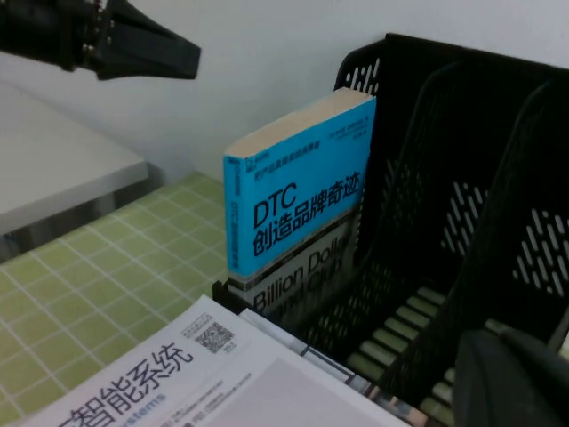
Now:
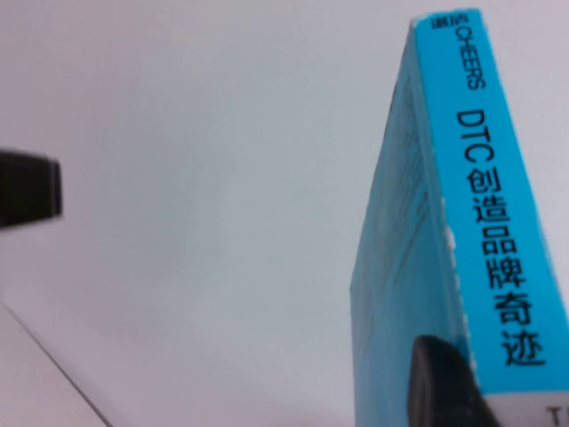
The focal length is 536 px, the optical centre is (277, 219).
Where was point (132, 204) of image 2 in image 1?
out of view
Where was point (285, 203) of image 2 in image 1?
out of view
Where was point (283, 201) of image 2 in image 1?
out of view
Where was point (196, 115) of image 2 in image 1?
out of view
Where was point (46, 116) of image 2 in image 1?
out of view
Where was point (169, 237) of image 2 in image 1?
out of view
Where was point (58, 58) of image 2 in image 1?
out of view
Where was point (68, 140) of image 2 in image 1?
out of view
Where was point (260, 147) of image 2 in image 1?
out of view
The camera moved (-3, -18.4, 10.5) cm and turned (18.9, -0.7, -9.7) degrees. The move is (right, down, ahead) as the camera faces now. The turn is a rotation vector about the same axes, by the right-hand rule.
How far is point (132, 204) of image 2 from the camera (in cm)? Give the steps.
In image 1: out of view, so can't triangulate
Estimated depth ≈ 68.8 cm
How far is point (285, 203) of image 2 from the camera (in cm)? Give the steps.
In image 1: out of view, so can't triangulate
Estimated depth ≈ 61.7 cm
